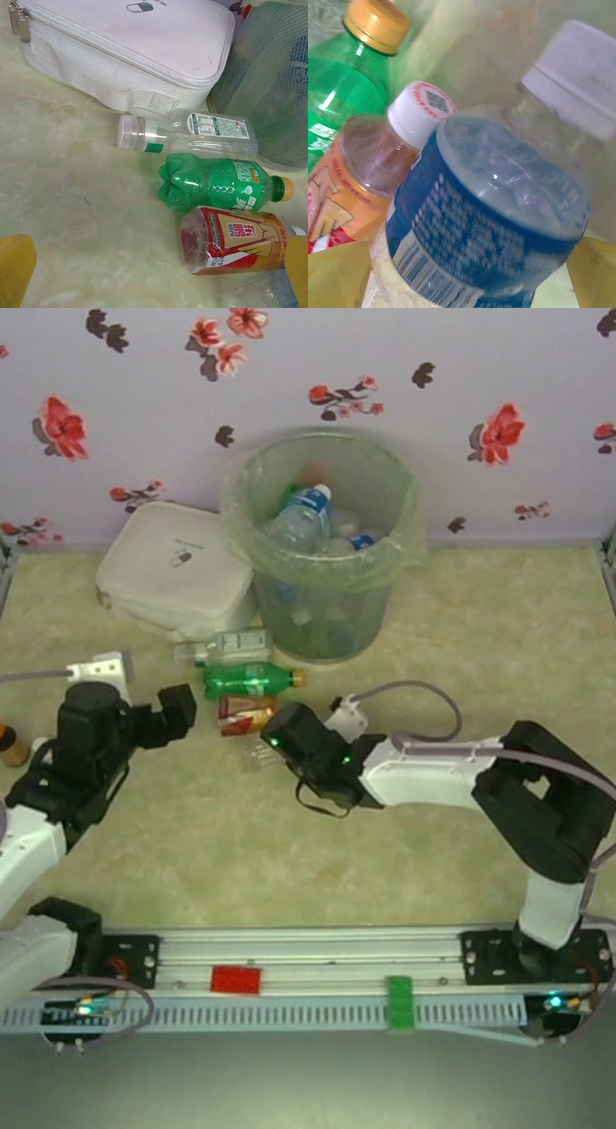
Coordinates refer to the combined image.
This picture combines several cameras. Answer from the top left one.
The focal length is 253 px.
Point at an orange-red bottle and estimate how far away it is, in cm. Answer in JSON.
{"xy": [233, 240], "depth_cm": 22.2}
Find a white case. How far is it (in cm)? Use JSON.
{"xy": [137, 45], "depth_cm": 27.3}
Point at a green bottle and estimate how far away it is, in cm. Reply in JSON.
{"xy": [217, 183], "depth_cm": 25.2}
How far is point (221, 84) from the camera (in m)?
0.357
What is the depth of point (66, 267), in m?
0.224
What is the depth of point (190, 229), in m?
0.240
